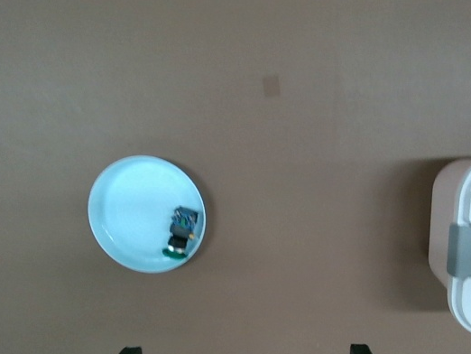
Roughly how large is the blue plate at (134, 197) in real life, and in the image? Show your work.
Real size: about 18.3 cm
Edges: (88, 214), (205, 214)
Size in the image = 205 - 88 = 117 px
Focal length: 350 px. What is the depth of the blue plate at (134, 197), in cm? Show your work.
Distance = focal length * real size / size in the image = 350 * 18.3 / 117 = 54.7 cm
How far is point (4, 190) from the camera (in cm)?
55.9
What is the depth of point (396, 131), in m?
0.523
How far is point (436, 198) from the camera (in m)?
0.508
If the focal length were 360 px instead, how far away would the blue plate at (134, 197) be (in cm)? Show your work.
Distance = focal length * real size / size in the image = 360 * 18.3 / 117 = 56.3 cm
